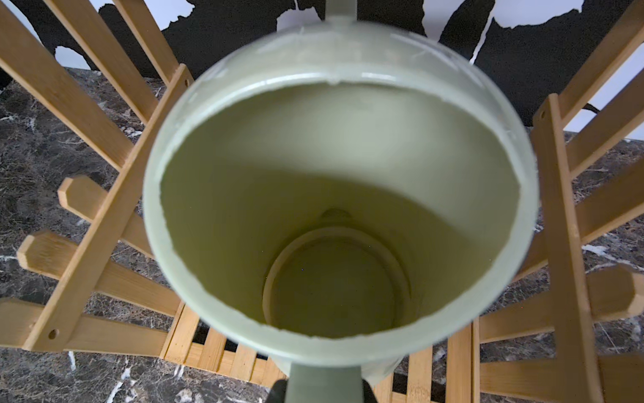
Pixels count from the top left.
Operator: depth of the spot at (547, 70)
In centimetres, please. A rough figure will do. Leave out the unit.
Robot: 33
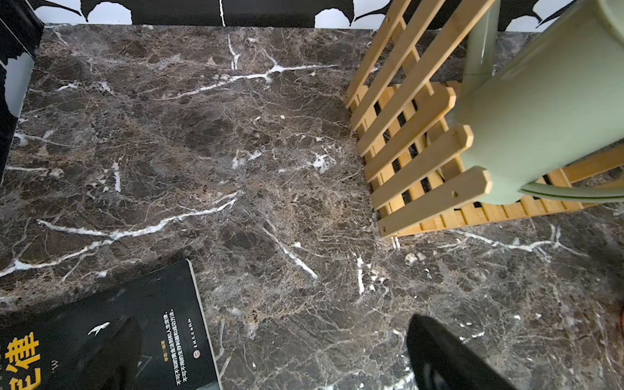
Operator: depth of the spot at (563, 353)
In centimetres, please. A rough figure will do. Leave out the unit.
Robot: 39
